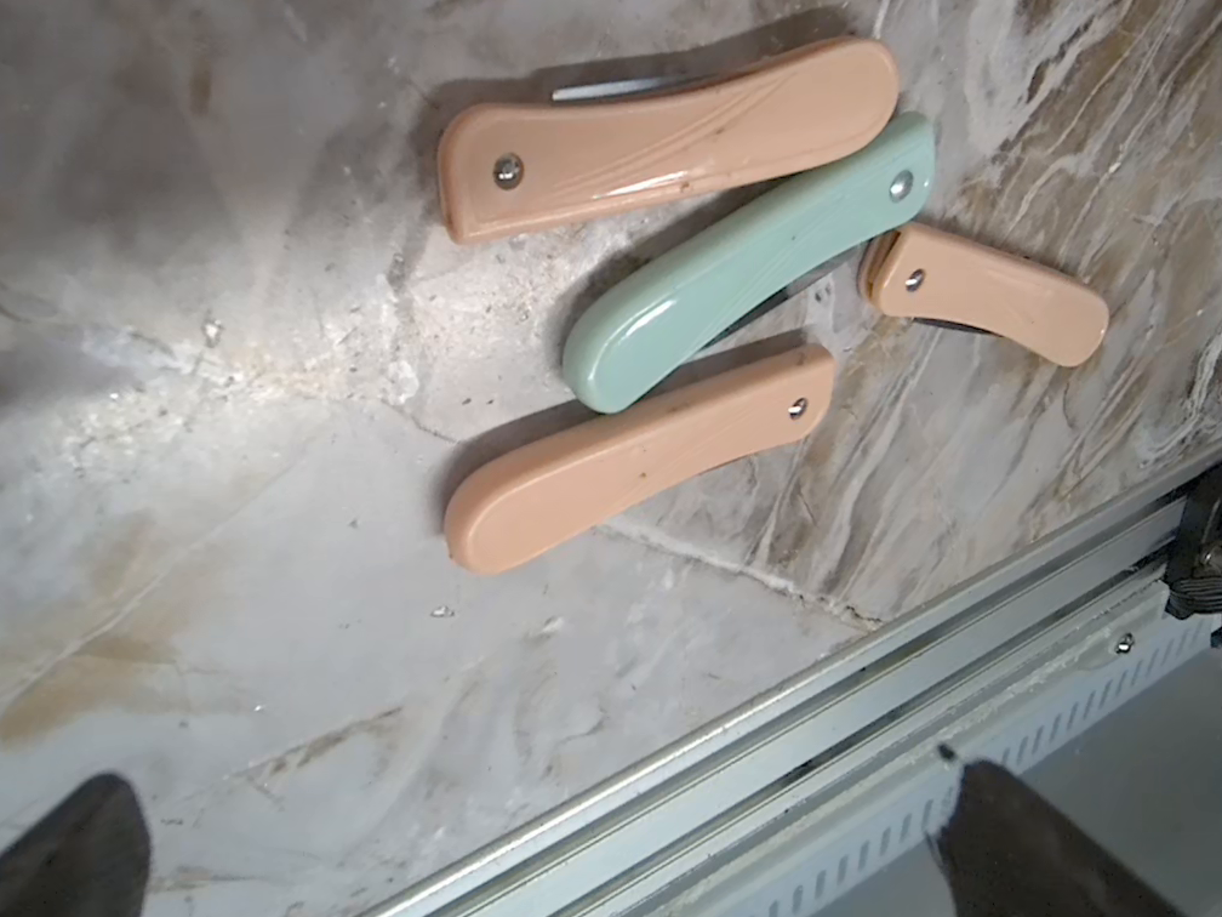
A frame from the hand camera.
length the teal knife please
[millimeters] Format: JSON
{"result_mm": 97}
Estimate depth: the teal knife. [millimeters] Format: JSON
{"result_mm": 167}
